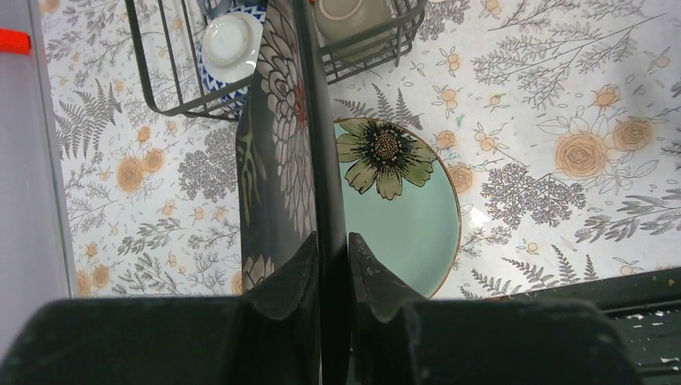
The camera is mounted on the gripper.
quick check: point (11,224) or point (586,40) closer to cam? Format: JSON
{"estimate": "point (586,40)"}
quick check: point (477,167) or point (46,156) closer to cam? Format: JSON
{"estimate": "point (477,167)"}
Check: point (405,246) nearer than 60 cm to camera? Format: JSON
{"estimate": true}
